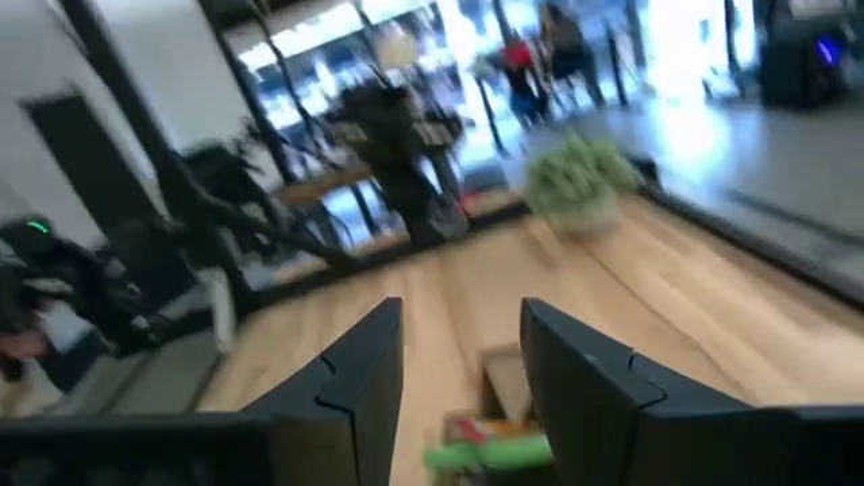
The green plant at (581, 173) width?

9.4 centimeters

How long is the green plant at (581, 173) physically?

14.9 centimeters

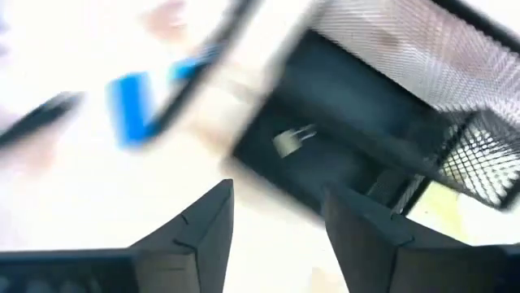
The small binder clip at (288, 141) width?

1.4 centimeters

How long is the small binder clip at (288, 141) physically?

3.1 centimeters

